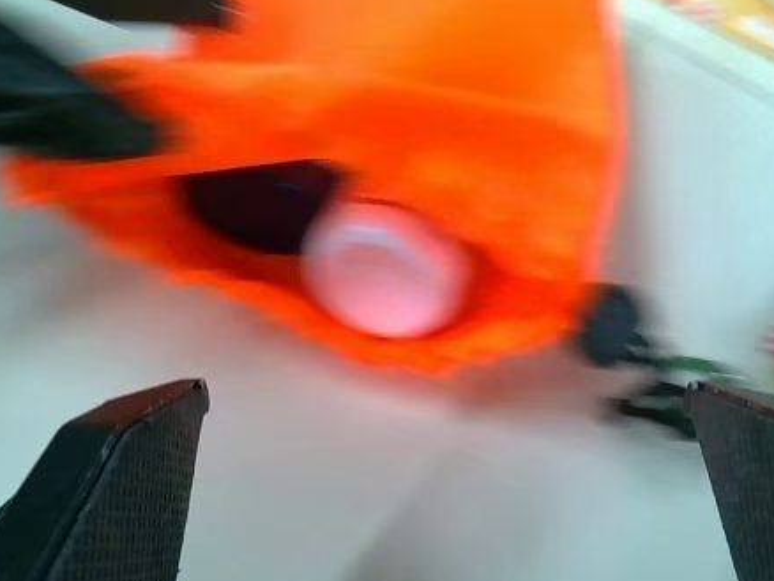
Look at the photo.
Input: open gripper how much for the white tube located at [382, 267], in centimetres? Format: JSON
Output: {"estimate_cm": 3.6}
